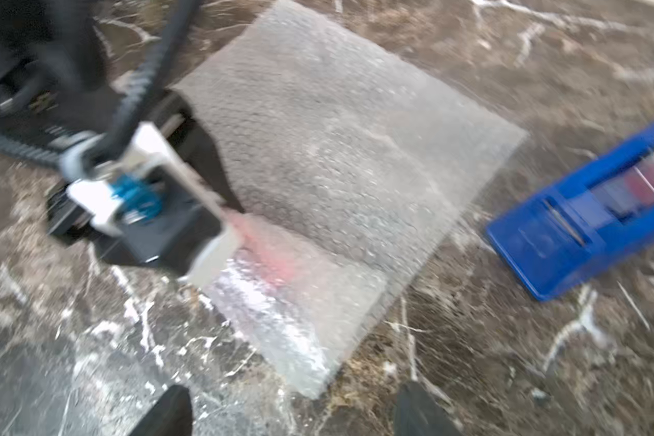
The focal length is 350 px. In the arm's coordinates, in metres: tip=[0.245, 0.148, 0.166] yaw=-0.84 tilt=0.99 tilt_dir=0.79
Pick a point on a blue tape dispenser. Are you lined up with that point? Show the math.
Blue tape dispenser: at (635, 197)
Where the gripper would land if lowered vertically: (314, 413)
Offset right in the image ≈ 0.203 m
Offset up in the image ≈ 0.108 m
Image right, in the arm's axes = (cos(yaw), sin(yaw)) = (cos(-0.84), sin(-0.84)) = (0.667, -0.745)
Image up, in the arm's axes = (-sin(yaw), cos(yaw)) = (0.745, 0.667)
Move = offset right · image right + offset up · image up = 0.203 · (0.667, -0.745) + 0.108 · (0.745, 0.667) = (0.216, -0.079) m
Target = tip + move = (0.245, 0.148) + (0.216, -0.079) = (0.461, 0.069) m
Length of the move = √(0.216² + (-0.079)²) = 0.230 m
Lined up (within 0.02 m)? 0.230 ≥ 0.02, so no
